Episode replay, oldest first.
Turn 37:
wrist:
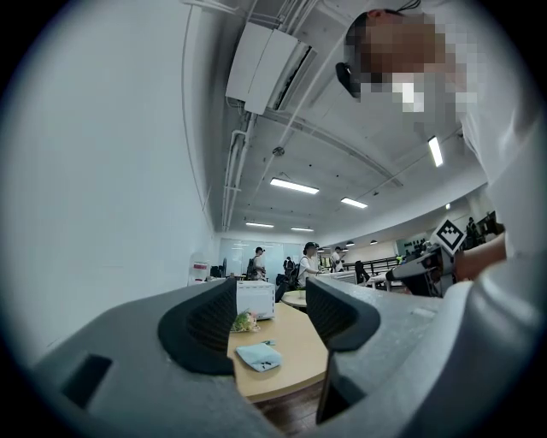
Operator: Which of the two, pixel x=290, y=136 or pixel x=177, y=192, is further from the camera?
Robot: pixel x=290, y=136
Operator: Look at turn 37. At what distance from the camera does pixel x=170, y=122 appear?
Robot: 0.6 metres
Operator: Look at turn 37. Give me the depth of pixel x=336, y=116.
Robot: 1.9 metres
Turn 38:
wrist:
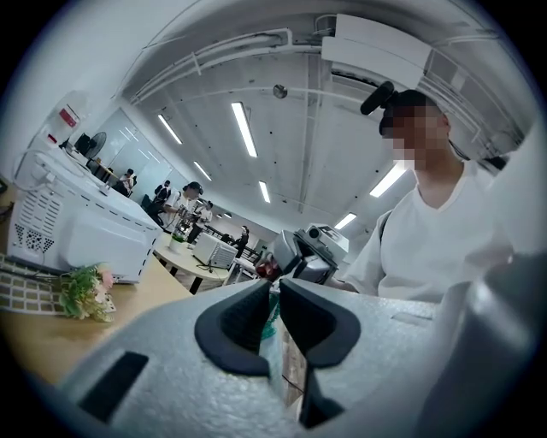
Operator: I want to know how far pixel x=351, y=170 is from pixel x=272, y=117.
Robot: 2.2 metres
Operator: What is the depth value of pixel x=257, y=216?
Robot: 5.8 metres
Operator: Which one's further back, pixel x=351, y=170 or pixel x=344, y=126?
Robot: pixel x=351, y=170
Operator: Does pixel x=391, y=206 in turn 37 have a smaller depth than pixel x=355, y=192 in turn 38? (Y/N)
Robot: N
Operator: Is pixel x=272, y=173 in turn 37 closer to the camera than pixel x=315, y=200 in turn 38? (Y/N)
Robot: Y
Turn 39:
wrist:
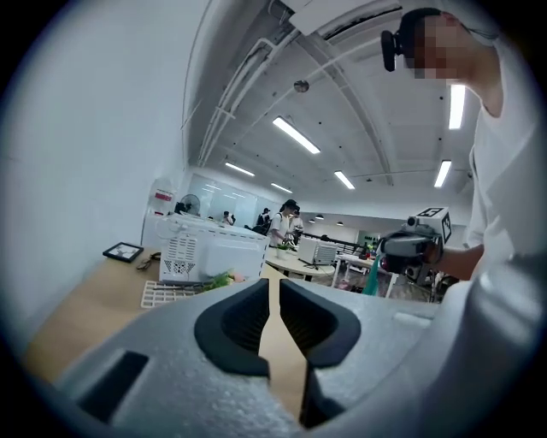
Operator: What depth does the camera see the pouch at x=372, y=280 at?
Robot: 0.2 metres
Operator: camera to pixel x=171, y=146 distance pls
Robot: 1.4 metres
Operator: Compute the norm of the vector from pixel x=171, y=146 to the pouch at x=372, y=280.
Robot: 2.3 metres
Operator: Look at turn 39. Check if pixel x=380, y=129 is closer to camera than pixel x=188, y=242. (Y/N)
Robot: N
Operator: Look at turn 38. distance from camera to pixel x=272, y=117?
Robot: 2.5 metres
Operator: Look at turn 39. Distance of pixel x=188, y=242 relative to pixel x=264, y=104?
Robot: 3.3 metres
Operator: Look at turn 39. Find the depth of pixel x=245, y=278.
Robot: 0.6 metres
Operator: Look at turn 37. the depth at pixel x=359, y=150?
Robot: 2.5 metres
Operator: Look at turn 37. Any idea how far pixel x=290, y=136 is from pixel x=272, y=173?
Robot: 1.3 metres
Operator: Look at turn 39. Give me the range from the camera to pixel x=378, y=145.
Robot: 2.4 metres
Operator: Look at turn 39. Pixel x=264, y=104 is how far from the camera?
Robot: 2.4 metres
